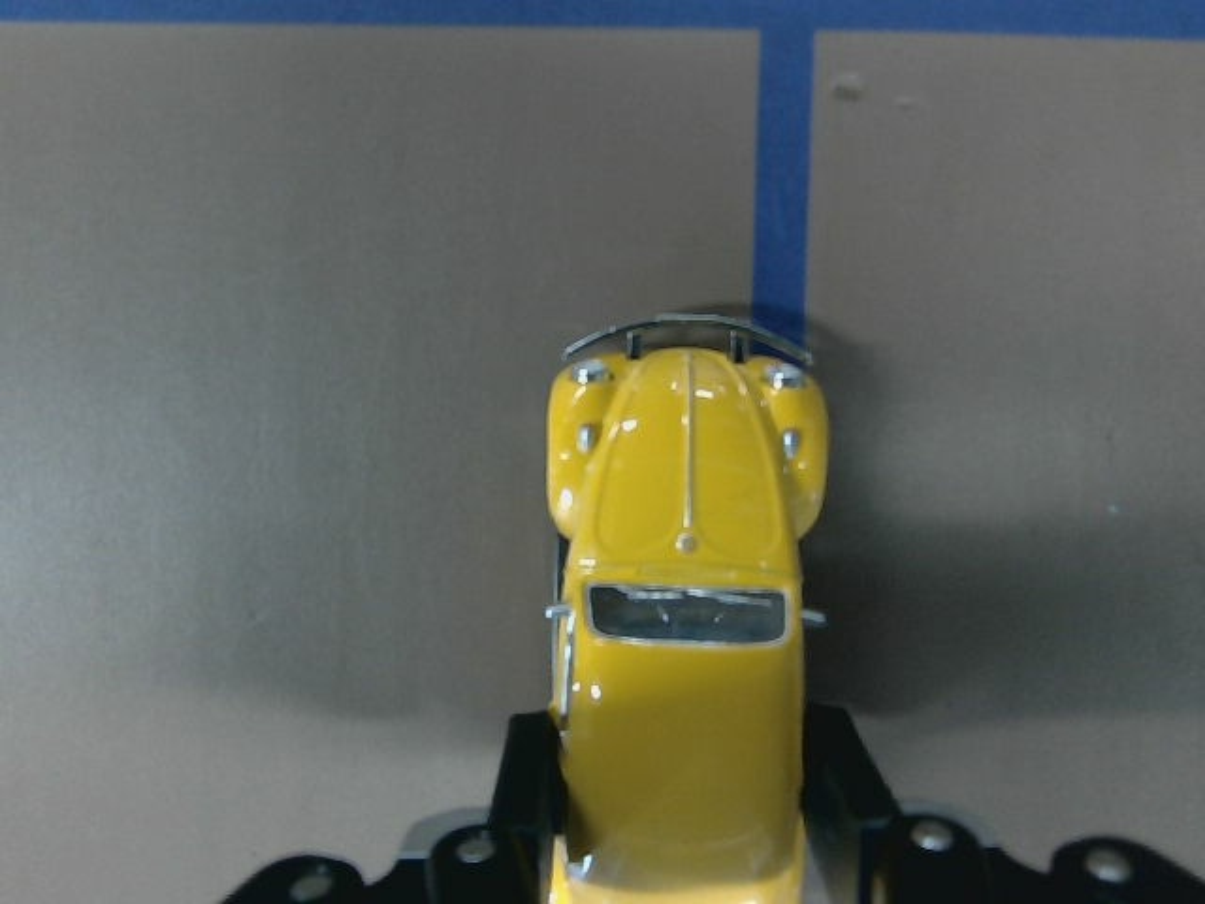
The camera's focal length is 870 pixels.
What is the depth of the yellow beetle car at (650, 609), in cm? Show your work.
Actual span ≈ 4.0 cm
Edges: (550, 609), (803, 609)
Span in the image = 803 − 550 = 253 px
Depth = focal length × actual span / span in the image = 870 × 4.0 / 253 = 13.8 cm
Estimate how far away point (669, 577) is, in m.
0.132
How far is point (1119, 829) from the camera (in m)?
0.174
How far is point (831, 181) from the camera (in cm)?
16.1
